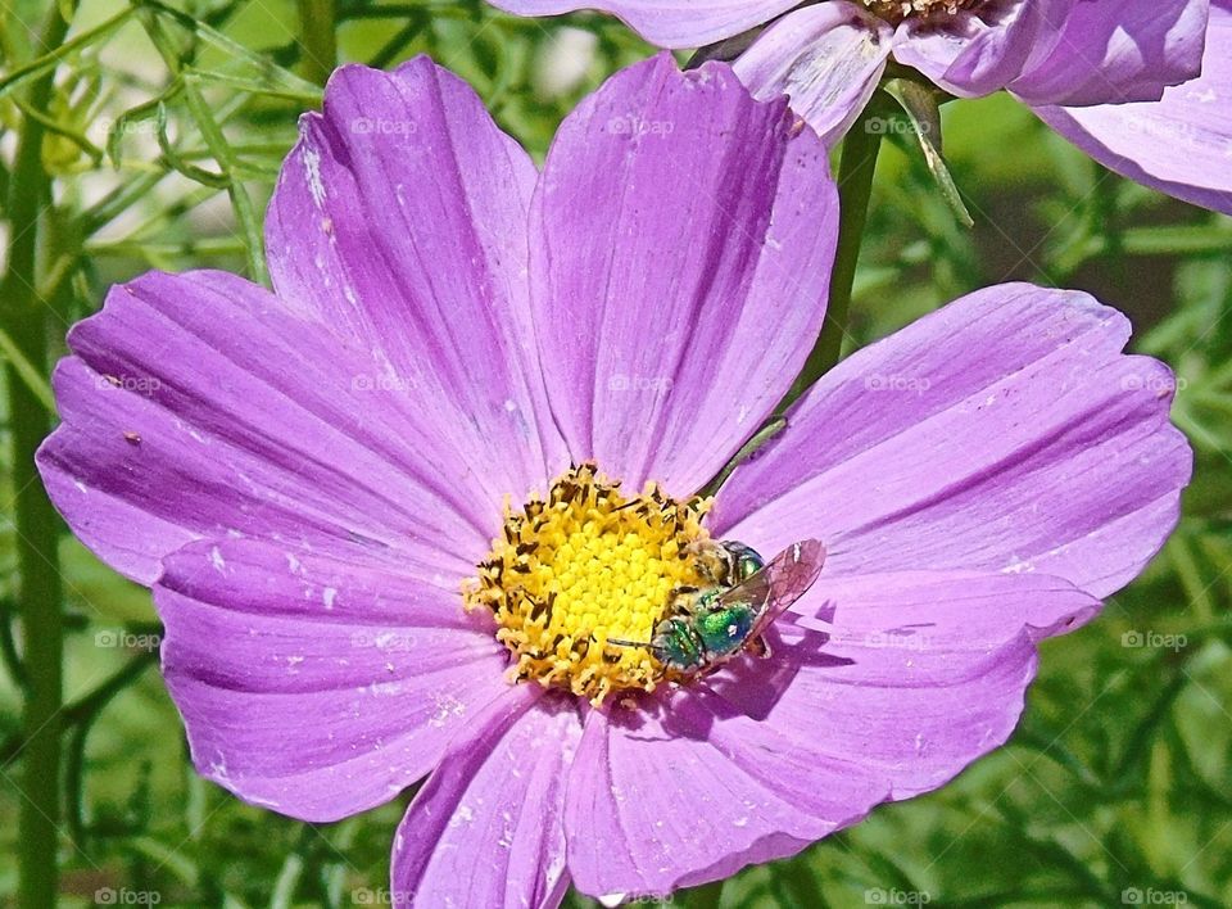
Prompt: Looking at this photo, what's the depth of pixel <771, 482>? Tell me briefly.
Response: The picture puts pixel <771, 482> at a depth of 17.1 cm.

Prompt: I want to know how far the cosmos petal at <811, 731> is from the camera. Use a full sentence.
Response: The cosmos petal at <811, 731> is at a depth of 16.1 cm.

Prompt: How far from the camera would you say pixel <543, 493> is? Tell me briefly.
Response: The depth of pixel <543, 493> is 17.7 cm.

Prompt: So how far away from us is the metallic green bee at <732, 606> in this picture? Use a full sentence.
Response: Along the camera's viewing axis, the metallic green bee at <732, 606> is 16.0 cm out.

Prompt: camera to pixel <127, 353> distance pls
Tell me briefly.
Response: The camera's distance to pixel <127, 353> comes out to 15.5 cm.

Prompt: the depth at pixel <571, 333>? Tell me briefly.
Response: Pixel <571, 333> is at a depth of 17.0 cm.

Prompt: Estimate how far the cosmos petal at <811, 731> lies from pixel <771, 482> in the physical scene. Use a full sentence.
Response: Pixel <771, 482> and the cosmos petal at <811, 731> sit about 1.9 cm from each other.

